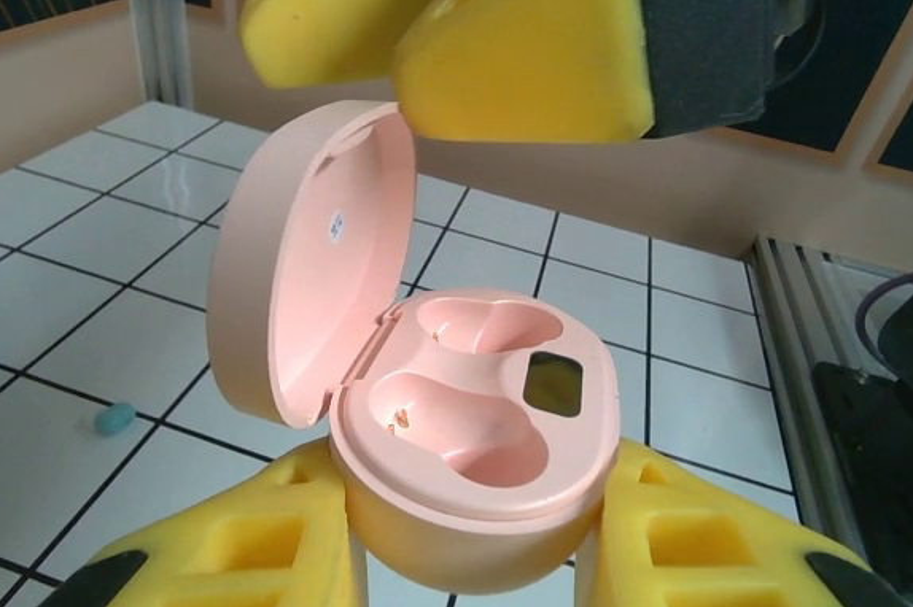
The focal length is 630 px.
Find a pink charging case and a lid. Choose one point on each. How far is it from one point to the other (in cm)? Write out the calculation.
Pink charging case: at (470, 399), depth ≈ 8.9 cm
Lid: at (307, 264), depth ≈ 8.9 cm
Offset across the image ≈ 3.0 cm
Depth offset = 8.9 - 8.9 = 0.0 cm
Distance = √(offset across the image² + depth offset²) = √(3.0² + 0.0²) = 3.0 cm
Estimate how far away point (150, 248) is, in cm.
52.0
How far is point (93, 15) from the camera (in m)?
0.655
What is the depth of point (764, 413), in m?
0.472
